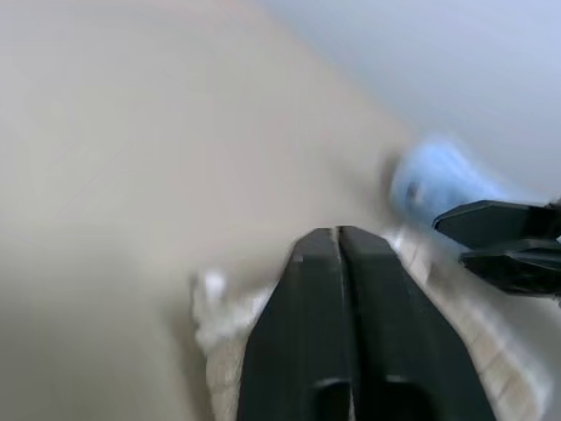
the spot at pixel (376, 199) depth (from camera): 361 millimeters.
the spot at pixel (456, 210) observed depth: 239 millimeters.
the spot at pixel (399, 322) → the spot at pixel (465, 262) length: 162 millimeters.
